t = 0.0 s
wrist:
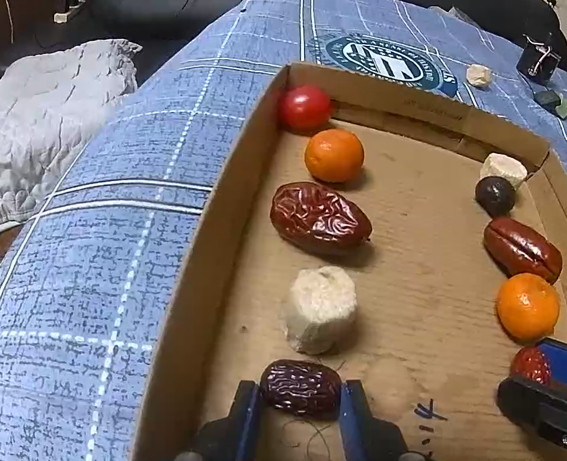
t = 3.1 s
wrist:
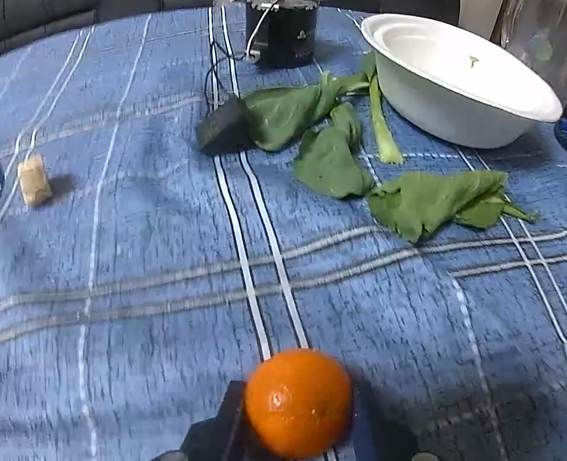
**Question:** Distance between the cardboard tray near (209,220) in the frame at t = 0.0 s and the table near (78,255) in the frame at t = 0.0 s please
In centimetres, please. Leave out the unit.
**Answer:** 6.7

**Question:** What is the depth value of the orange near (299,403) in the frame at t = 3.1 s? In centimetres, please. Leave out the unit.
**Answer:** 9.2

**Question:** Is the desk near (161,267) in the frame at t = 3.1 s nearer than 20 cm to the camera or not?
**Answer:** yes

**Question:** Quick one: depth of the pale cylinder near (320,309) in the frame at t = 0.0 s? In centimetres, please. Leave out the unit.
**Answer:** 11.2

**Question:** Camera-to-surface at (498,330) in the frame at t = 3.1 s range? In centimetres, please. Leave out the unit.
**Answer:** 12.5

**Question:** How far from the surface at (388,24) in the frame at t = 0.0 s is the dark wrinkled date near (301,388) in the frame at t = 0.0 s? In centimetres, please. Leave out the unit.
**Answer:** 48.9

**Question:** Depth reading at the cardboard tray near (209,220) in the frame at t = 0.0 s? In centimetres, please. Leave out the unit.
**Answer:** 13.0

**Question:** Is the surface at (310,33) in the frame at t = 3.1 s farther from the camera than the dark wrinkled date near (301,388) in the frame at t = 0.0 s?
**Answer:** yes

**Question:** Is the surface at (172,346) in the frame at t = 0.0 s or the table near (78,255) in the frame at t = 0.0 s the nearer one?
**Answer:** surface at (172,346) in the frame at t = 0.0 s

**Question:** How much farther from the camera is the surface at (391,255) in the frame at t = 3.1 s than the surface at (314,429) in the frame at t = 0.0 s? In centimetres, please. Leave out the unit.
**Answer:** 3.3

